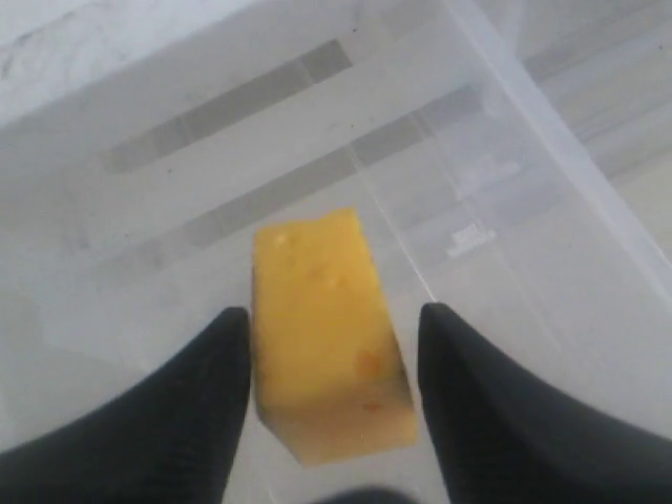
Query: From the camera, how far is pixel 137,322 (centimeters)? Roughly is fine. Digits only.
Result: 24
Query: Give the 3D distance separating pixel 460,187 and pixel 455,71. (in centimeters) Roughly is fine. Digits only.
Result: 8
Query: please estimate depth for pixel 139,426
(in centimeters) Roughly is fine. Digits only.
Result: 7
